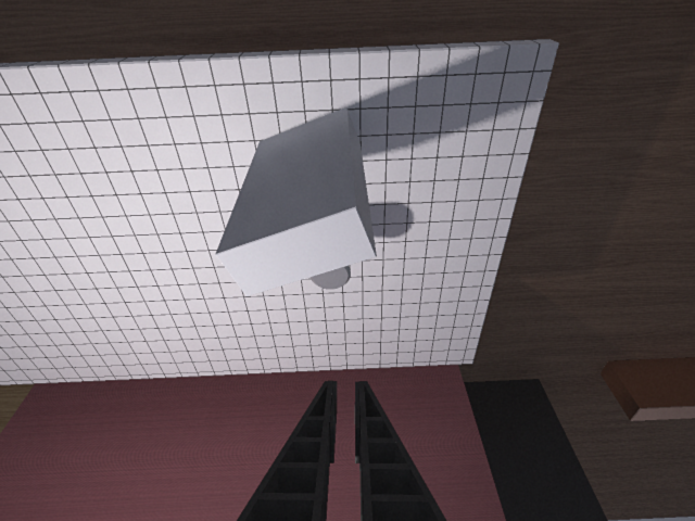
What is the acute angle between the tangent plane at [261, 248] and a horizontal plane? Roughly 0°.
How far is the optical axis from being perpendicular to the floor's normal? Roughly 52°.
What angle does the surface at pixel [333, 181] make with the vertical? Roughly 0°.
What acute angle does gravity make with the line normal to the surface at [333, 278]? Roughly 0°.
